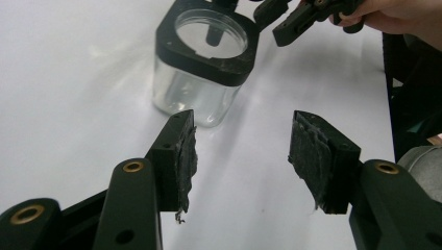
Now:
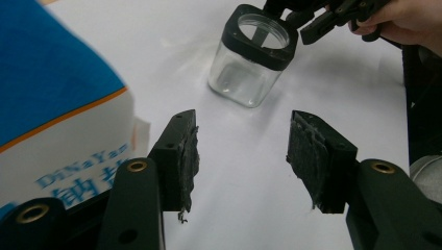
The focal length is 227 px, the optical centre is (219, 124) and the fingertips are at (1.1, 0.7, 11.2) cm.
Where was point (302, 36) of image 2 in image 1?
[276, 37]
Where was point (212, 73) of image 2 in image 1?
[155, 90]
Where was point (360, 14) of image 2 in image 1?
[345, 6]
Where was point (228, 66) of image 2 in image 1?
[175, 81]
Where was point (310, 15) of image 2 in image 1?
[282, 7]
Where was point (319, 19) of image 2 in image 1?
[295, 14]
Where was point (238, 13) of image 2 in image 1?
[175, 10]
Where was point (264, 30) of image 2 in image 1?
[217, 28]
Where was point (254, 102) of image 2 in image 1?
[215, 119]
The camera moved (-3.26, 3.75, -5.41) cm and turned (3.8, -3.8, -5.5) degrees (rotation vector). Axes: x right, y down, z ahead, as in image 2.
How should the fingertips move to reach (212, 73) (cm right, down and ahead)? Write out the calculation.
Same point in image 1: (155, 90)
Lens distortion: small
Corrected for the turn = (155, 90) rotated by (-3.8, 3.8, 5.5) degrees = (174, 101)
Shift in x = 174 - 212 = -38 px
Pixels from centre = 174 - 219 = -45 px
Depth = (focal length * move right - pixels from centre * move ahead) / shift = (227 * (-3.26) - (-45) * (-5.41)) / (-38) = (-740.02 - 243.45) / (-38) = -983.47 / (-38) = 25.9 cm
Right of the camera = (x - centre x) * depth / focal length = (212 - 219) * 25.9 / 227 = -0.8 cm
Down from the camera = (y - centre y) * depth / focal length = (73 - 124) * 25.9 / 227 = -5.8 cm
From the fingertips = (right, down, depth) - fingertips = (-0.8, -5.8, 25.9) - (1.1, 0.7, 11.2) = (-1.9, -6.5, 14.7) cm
Between the fingers? no
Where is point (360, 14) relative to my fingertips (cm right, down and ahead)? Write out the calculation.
Same point in image 1: (345, 6)
Lens distortion: too large to triangulate
Depth by eye ~ 26.3 cm
Right of the camera ~ 16.5 cm
Down from the camera ~ -13.0 cm
From the fingertips = (right, down, depth) - fingertips = (16.5, -13.0, 26.3) - (1.1, 0.7, 11.2) = (15.4, -13.7, 15.1) cm
Between the fingers? no
